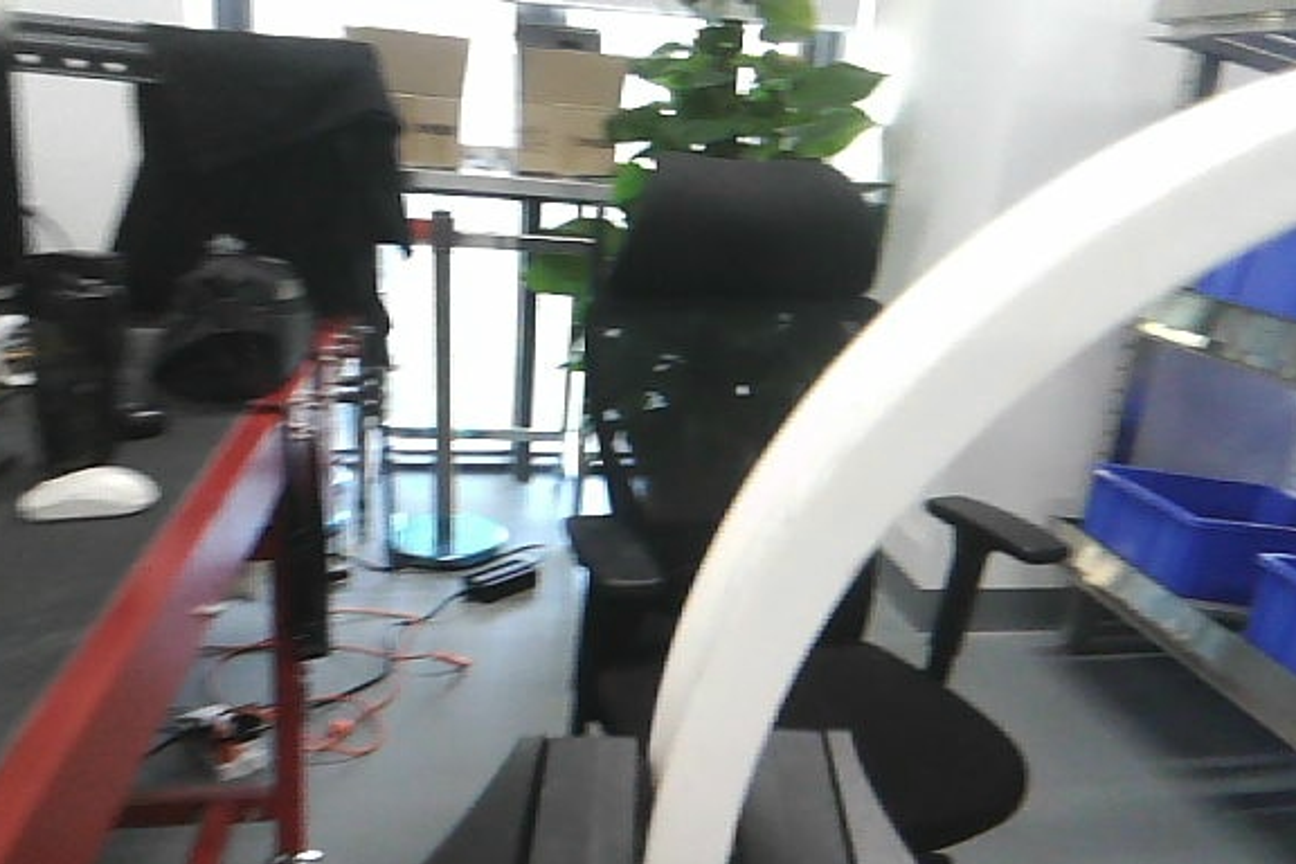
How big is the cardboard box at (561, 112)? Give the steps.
True size ~ 19.1 cm
Endpoints: (522, 110), (609, 115)
Apparent size = sqrt((609 - 522)**2 + (115 - 110)**2) = 87 px
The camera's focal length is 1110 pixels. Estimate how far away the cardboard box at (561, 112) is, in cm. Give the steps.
Depth = focal length * true size / apparent size = 1110 * 19.1 / 87 = 243.7 cm
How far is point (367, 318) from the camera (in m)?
1.84
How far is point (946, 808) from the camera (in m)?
1.27
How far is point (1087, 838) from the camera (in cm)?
186.3
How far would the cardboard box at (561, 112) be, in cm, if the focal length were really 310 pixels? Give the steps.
Depth = focal length * true size / apparent size = 310 * 19.1 / 87 = 68.1 cm
